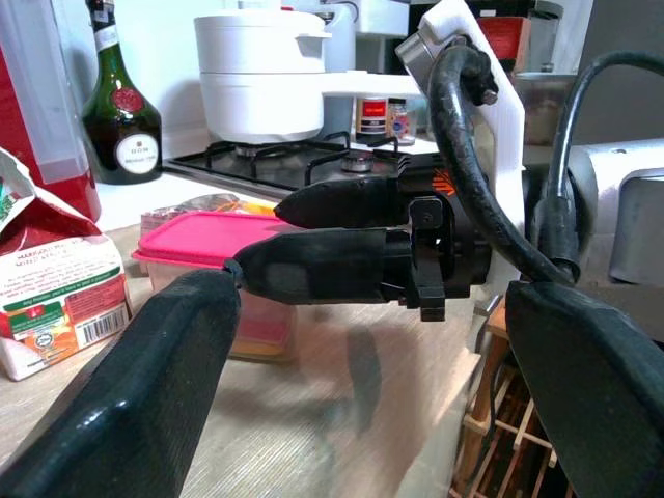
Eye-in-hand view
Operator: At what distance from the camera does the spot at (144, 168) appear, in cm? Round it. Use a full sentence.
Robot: The spot at (144, 168) is at a depth of 57 cm.
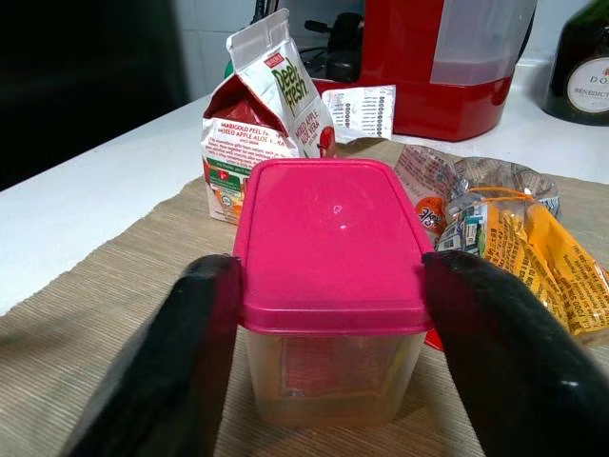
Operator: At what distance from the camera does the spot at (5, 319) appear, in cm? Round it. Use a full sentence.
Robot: The spot at (5, 319) is at a depth of 18 cm.
